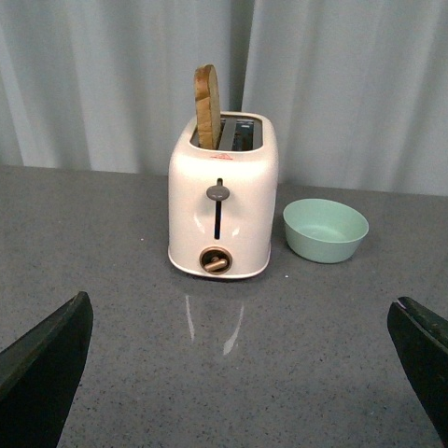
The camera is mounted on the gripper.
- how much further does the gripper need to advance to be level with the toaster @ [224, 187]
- 281 mm
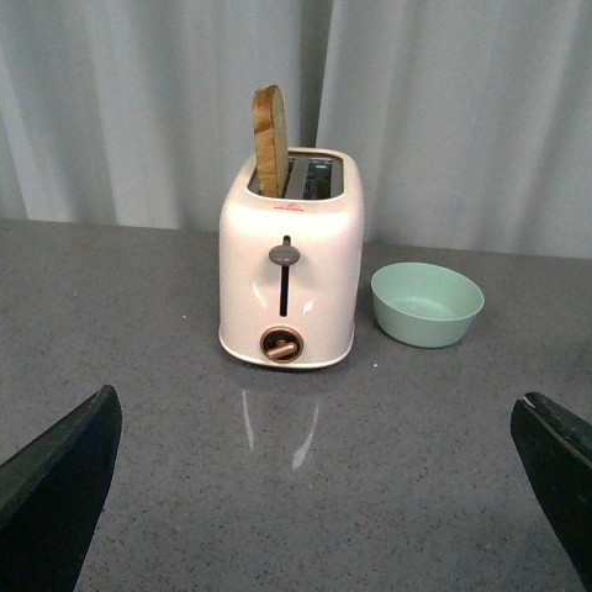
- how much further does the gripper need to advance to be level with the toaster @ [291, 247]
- 281 mm
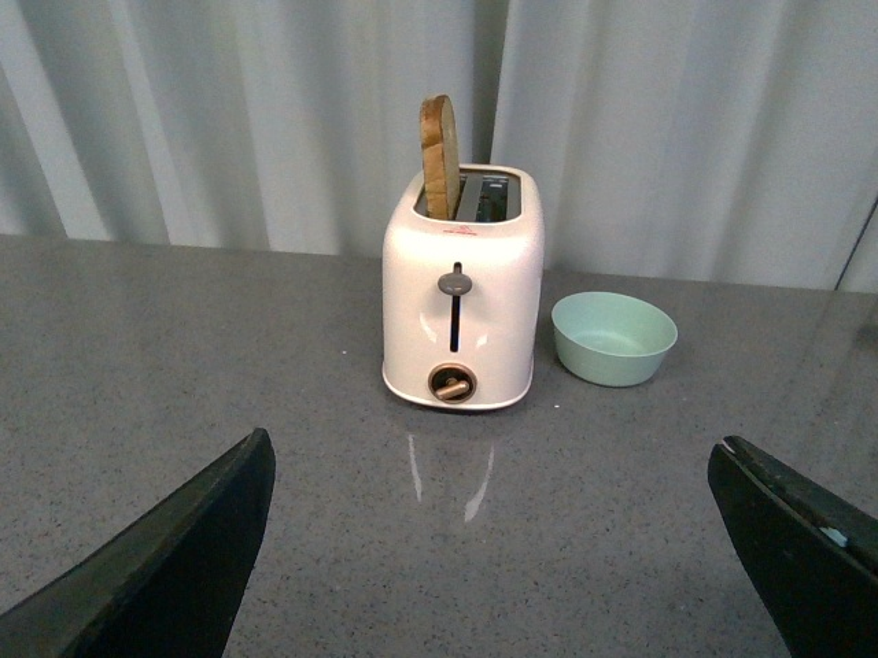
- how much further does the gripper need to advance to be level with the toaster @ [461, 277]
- 276 mm
